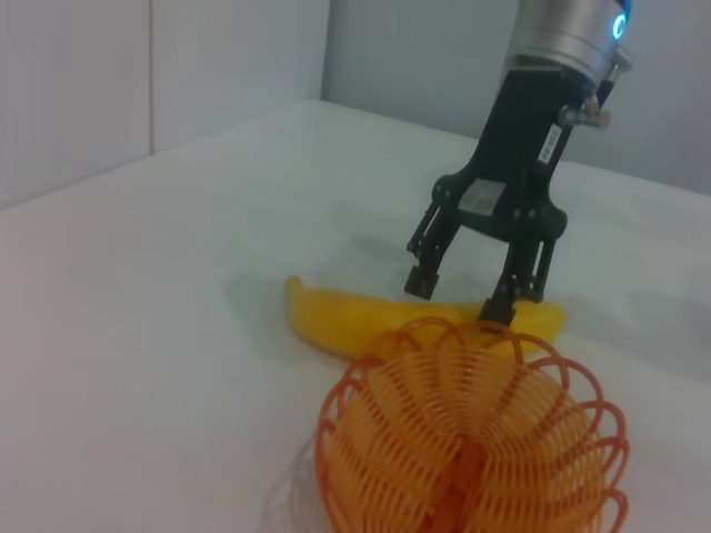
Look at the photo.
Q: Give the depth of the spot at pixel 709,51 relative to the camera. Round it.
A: 31 in
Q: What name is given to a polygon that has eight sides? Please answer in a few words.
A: An octagon
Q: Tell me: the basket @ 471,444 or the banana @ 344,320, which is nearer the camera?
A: the basket
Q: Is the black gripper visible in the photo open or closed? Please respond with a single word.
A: Open
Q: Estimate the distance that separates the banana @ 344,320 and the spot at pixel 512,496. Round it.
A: 5 in
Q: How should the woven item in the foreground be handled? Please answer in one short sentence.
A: It should be held gently so that its looped rim is not bent.
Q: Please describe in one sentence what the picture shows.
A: A robotic arm with a black gripper reaches down towards a yellow banana lying behind an orange woven basket on a white surface.
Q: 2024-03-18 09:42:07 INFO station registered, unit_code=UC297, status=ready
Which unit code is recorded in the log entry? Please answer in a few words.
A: The unit code is UC297.
